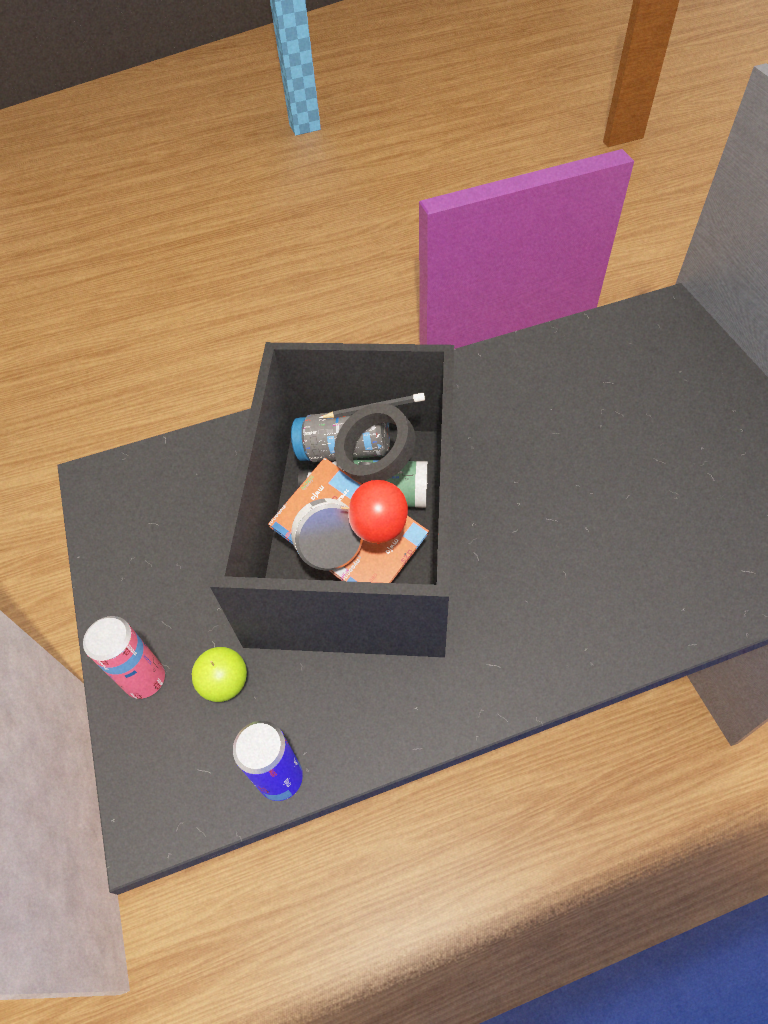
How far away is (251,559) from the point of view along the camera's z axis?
2.932 feet

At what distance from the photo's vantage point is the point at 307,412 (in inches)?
42.55

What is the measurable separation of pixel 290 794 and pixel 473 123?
120.68 inches

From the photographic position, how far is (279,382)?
1.016 meters

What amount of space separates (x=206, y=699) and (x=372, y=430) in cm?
40.0

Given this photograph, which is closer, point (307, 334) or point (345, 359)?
point (345, 359)

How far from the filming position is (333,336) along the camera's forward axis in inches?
93.77

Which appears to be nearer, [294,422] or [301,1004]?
[294,422]

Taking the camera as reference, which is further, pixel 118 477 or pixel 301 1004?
pixel 301 1004

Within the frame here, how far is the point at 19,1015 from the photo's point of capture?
1377 mm

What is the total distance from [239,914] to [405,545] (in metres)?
1.004

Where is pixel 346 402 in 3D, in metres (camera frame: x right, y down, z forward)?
(-0.056, -0.163, 1.056)

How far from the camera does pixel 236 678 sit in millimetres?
847

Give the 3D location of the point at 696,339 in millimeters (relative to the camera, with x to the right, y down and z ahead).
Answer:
(521, -287, 1184)

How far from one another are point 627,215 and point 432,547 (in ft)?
7.269

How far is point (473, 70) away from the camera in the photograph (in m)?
3.328

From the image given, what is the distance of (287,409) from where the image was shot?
1074 millimetres
